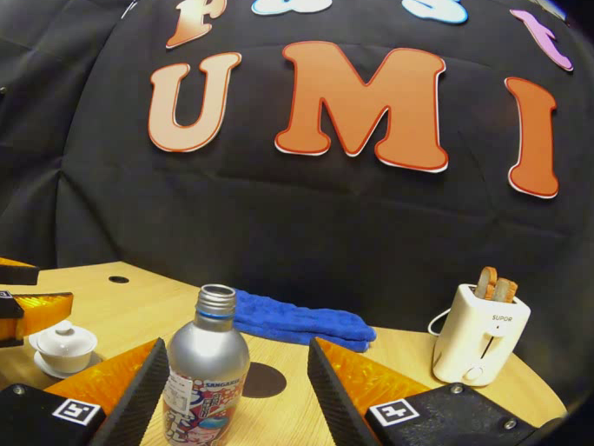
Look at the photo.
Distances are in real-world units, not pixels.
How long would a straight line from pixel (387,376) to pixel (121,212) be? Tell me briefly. Looks like 693 millimeters.
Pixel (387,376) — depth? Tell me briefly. 104 millimeters.
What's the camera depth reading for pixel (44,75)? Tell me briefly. About 488 millimeters.
